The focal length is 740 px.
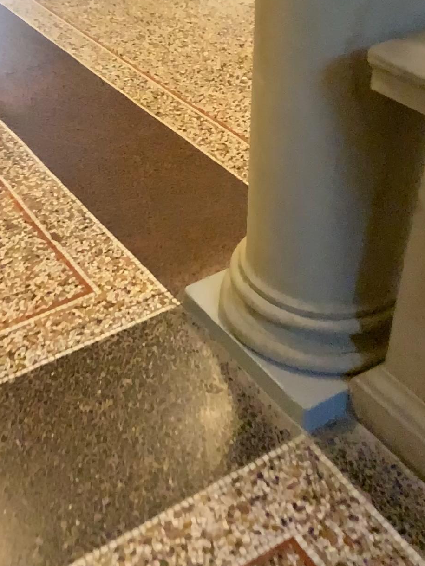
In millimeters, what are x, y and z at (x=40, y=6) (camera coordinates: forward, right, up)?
(4093, -981, 1581)

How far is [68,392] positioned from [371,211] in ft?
2.79

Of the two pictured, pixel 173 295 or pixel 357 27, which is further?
pixel 173 295

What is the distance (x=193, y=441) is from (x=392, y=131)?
2.68 ft

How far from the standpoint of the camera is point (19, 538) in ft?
5.01

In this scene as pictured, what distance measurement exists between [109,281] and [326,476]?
86 cm

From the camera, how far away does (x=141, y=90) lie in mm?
3181

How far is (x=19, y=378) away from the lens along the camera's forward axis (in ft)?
6.11

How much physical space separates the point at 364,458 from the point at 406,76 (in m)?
0.87

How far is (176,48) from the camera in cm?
355

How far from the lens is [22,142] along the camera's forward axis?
2.83 metres

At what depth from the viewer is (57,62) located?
345cm

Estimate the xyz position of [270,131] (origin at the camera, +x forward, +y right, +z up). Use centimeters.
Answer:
(151, 12, 31)

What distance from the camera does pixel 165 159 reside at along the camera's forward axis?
2.72 metres

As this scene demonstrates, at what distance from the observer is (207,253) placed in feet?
7.40

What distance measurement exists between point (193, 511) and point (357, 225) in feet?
2.29

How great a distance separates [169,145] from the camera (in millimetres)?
2795

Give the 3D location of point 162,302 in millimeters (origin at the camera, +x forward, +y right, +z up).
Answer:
(2083, -142, -54)

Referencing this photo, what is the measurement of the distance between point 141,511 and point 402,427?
23.0 inches
